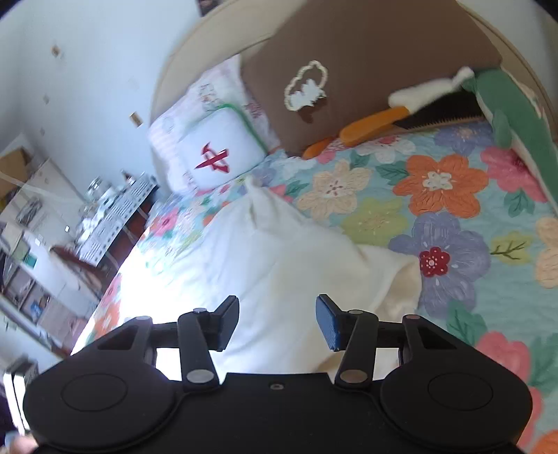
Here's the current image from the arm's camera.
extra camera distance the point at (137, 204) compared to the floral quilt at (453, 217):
47.0 inches
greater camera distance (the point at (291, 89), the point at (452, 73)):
the point at (291, 89)
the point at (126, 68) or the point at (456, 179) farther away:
the point at (126, 68)
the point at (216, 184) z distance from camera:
35.9 inches
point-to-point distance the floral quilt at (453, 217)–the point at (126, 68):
56.8 inches
